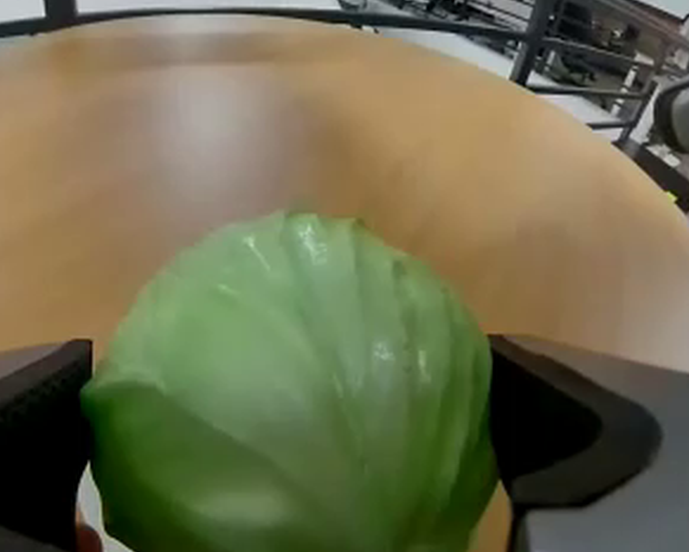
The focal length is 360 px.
1. Give the depth of the spot at column 74, row 136 relative to the camera.
~9 inches.
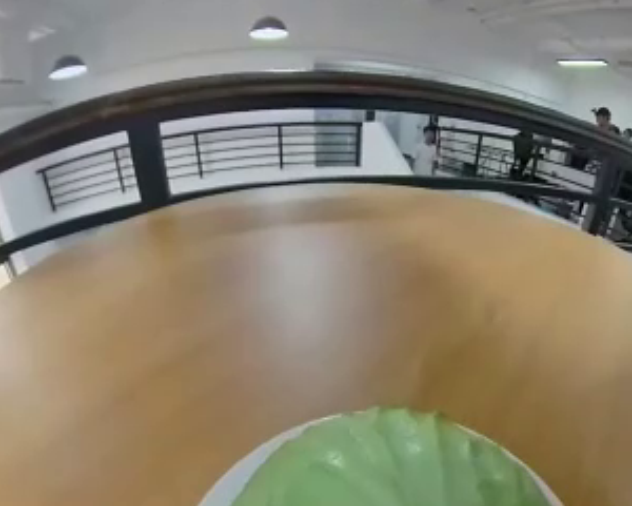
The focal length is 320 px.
2. Give the depth of the round light-wood table near column 340, row 304 relative to the camera.
~10 inches.
